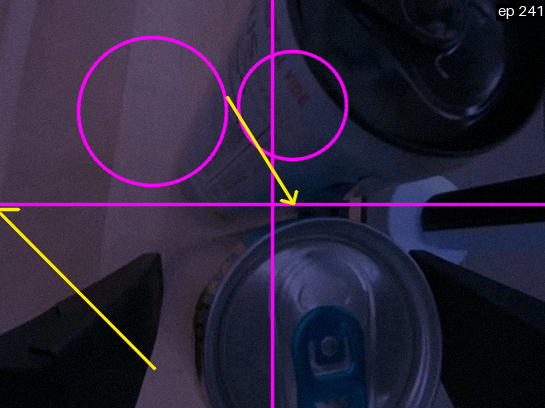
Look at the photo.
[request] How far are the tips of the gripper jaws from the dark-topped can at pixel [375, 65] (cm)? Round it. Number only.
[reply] 6
